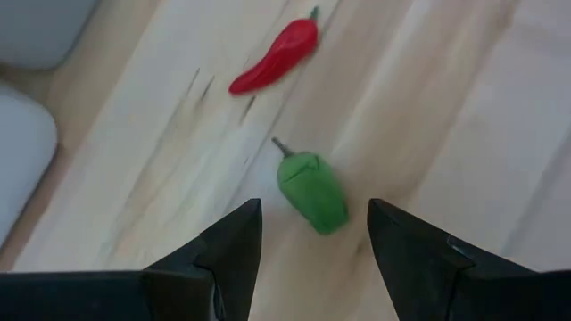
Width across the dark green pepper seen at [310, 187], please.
0.9 in
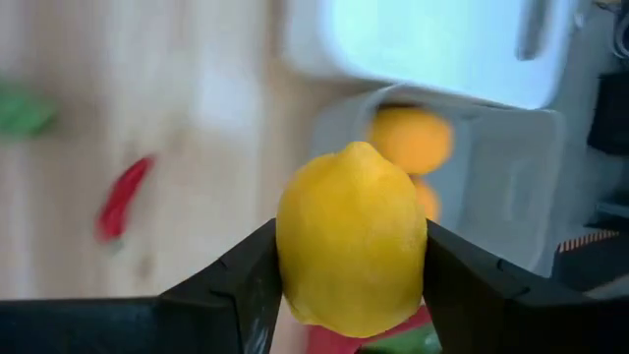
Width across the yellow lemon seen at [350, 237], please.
1.6 in
